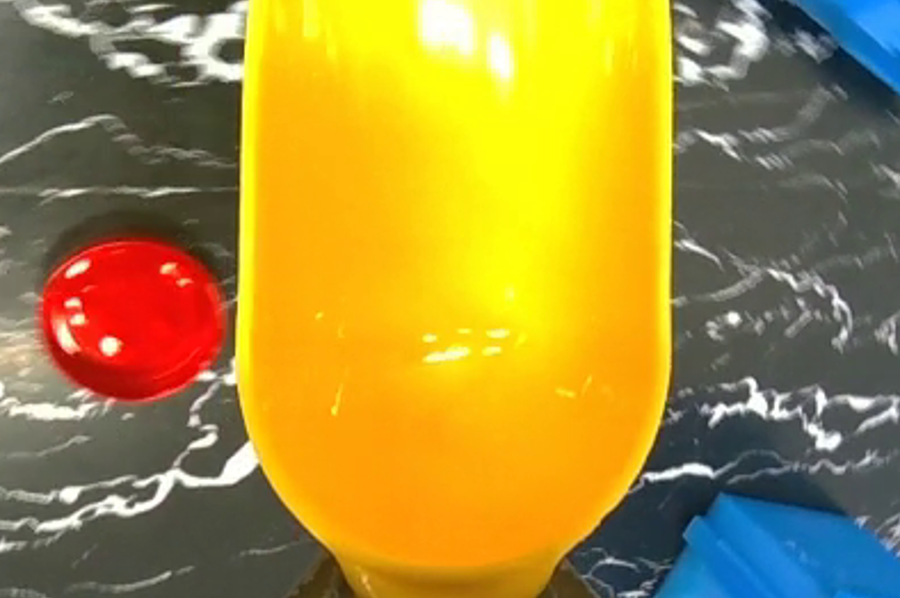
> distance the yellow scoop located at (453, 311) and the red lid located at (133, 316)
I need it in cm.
Just about 25.6 cm.
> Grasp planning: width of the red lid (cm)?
Probably around 6.5 cm.
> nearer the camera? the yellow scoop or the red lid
The yellow scoop is closer.
